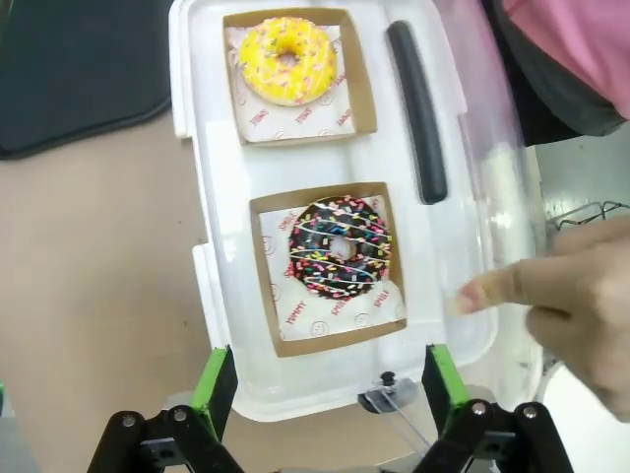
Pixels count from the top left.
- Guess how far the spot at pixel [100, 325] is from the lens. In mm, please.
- approx. 305 millimetres
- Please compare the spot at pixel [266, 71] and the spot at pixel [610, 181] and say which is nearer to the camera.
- the spot at pixel [266, 71]
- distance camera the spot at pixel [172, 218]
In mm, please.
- approx. 318 millimetres
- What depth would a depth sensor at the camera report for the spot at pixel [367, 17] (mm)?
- approx. 346 millimetres
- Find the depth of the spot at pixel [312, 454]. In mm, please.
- approx. 349 millimetres
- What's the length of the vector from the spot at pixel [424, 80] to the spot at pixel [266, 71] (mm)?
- approx. 193 millimetres
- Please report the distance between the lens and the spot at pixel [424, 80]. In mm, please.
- approx. 148 millimetres
